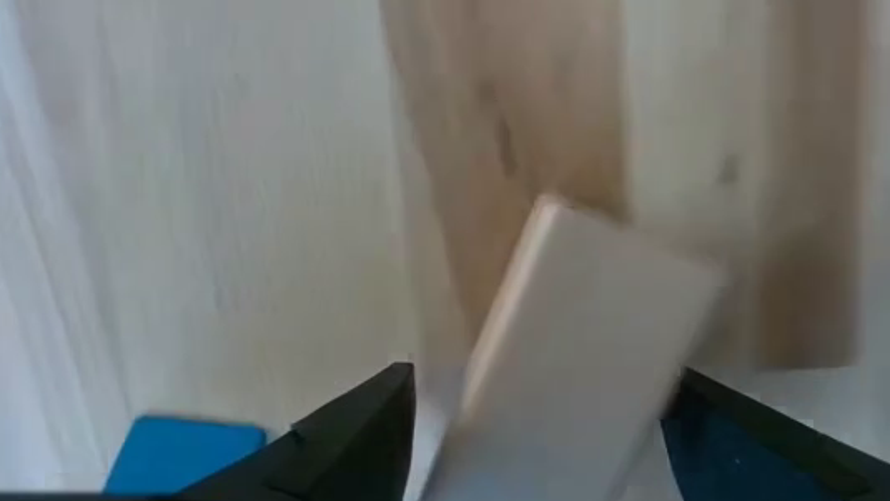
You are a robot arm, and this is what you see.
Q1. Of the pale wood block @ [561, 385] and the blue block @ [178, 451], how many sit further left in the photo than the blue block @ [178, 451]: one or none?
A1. none

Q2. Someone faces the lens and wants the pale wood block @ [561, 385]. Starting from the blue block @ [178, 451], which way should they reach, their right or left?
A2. left

